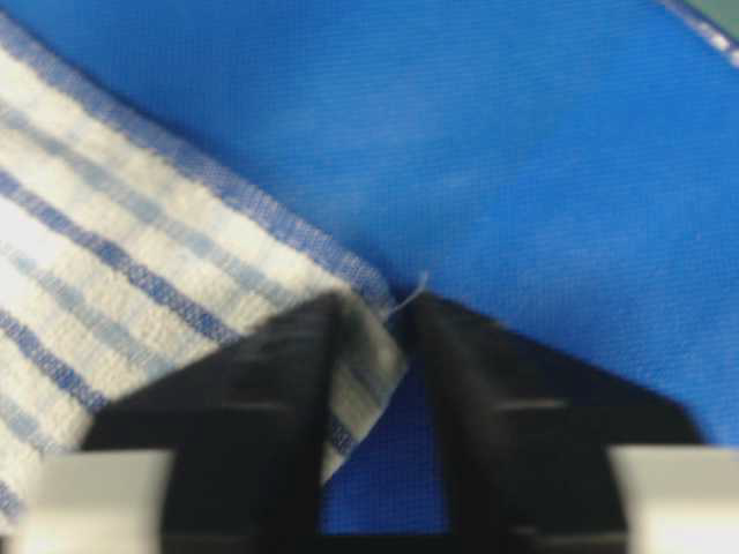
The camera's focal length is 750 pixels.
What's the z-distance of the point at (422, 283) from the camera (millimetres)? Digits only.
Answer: 173
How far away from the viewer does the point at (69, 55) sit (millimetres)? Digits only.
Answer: 173
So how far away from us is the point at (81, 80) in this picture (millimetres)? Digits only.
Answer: 173
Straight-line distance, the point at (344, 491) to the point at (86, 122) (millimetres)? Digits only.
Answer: 108
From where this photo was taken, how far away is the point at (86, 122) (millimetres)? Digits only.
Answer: 182
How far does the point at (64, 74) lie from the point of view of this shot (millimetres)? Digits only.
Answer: 173
